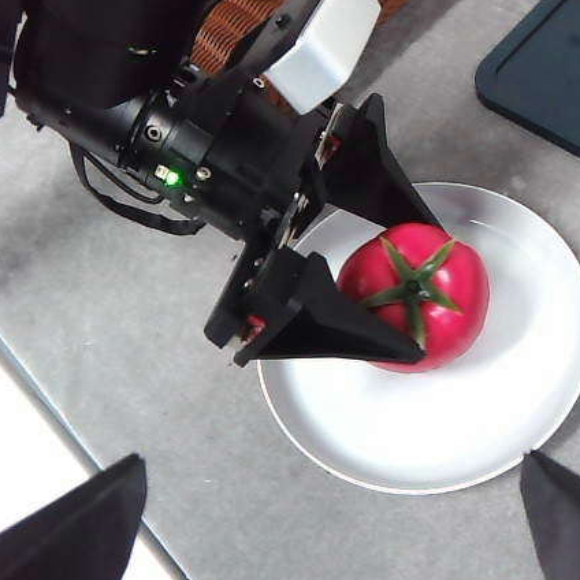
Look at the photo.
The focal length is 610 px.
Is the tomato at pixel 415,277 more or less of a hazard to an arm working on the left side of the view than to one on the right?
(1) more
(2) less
2
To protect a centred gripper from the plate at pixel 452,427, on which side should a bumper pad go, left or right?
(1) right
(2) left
1
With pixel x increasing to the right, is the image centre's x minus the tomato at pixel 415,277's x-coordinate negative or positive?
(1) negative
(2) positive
1
